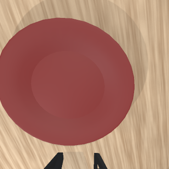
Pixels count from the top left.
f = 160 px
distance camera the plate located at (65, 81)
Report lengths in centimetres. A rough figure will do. about 24 centimetres
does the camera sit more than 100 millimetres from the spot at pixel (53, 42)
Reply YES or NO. YES
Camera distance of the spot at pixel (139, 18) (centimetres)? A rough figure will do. about 21 centimetres
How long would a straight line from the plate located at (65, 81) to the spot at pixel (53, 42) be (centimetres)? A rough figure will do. about 6 centimetres
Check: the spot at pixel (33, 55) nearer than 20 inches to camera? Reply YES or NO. YES
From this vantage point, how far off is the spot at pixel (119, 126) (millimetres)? about 272 millimetres
